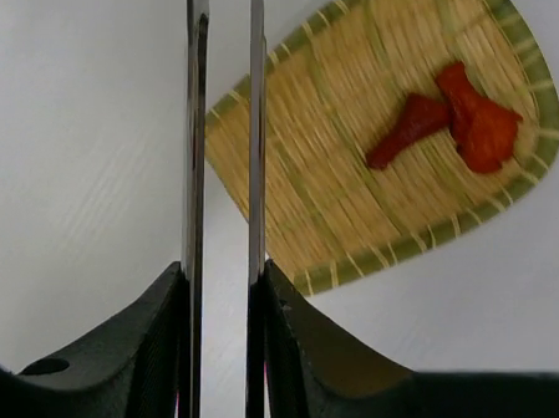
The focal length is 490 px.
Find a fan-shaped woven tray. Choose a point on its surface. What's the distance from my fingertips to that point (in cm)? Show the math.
Where the fingertips would meet: at (221, 268), depth ≈ 14.9 cm
Fan-shaped woven tray: at (346, 222), depth ≈ 32.1 cm
Forward = object depth − fingertip depth = 32.1 − 14.9 = 17.2 cm
Right of the fingertips ≈ 7.8 cm
Down from the fingertips ≈ -0.7 cm
Straight-line distance = √(forward² + right² + down²) = √(17.2² + 7.8² + (-0.7)²) = 18.9 cm
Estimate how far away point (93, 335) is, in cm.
9.0
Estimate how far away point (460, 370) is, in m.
0.355
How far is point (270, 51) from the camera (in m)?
0.292
